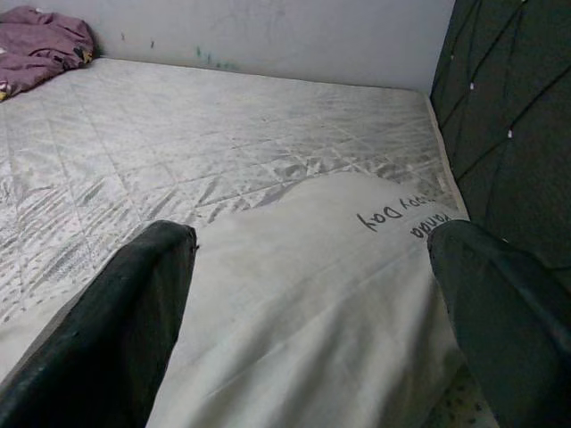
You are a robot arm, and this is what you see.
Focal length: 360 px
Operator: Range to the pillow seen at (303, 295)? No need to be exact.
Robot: Around 317 millimeters.
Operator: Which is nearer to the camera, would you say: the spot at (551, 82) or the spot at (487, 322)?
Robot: The spot at (487, 322).
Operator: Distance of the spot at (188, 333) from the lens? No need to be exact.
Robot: Around 290 millimeters.
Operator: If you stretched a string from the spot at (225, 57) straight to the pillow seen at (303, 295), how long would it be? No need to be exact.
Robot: Around 1170 millimeters.
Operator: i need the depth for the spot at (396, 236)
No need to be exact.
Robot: Around 391 millimeters.
